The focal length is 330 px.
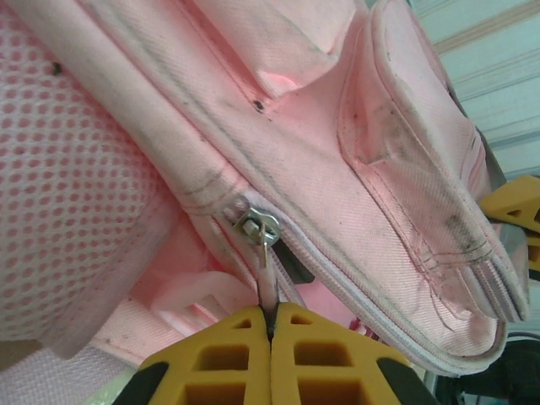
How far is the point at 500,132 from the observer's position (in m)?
0.667

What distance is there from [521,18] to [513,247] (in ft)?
2.167

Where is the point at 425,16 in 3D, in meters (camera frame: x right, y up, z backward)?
(0.331, 0.388, -0.683)

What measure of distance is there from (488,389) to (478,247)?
467 mm

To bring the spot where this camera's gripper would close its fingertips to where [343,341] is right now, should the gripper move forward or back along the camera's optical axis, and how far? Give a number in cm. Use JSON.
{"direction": "back", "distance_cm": 2.3}

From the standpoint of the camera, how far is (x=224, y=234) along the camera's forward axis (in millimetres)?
97

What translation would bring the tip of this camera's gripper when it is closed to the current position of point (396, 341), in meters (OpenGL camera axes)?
(0.047, -0.017, -0.029)

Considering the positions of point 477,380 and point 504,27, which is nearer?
point 477,380

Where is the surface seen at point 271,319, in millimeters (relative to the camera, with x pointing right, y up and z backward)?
(1, -29, -82)

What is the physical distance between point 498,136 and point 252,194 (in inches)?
29.94

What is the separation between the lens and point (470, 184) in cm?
18.1

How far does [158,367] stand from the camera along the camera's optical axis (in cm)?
6.2

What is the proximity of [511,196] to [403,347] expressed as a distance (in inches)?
4.12

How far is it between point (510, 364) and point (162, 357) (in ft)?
1.769

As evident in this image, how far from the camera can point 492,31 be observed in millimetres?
631

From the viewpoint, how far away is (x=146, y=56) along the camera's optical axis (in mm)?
82

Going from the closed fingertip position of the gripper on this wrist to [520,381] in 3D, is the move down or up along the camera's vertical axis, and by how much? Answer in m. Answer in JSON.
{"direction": "down", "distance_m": 0.196}

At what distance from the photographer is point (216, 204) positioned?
0.093m

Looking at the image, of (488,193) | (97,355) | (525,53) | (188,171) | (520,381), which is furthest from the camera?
(525,53)

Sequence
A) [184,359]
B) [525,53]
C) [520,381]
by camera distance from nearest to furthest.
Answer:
1. [184,359]
2. [520,381]
3. [525,53]

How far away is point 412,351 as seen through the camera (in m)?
0.125

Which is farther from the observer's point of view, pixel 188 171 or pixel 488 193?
pixel 488 193

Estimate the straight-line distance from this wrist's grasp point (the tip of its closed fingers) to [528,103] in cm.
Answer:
76.9

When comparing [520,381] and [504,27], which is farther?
[504,27]

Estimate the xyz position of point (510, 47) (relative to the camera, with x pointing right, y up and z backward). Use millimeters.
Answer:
(462, 294, -623)

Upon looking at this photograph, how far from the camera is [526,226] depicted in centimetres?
16.8
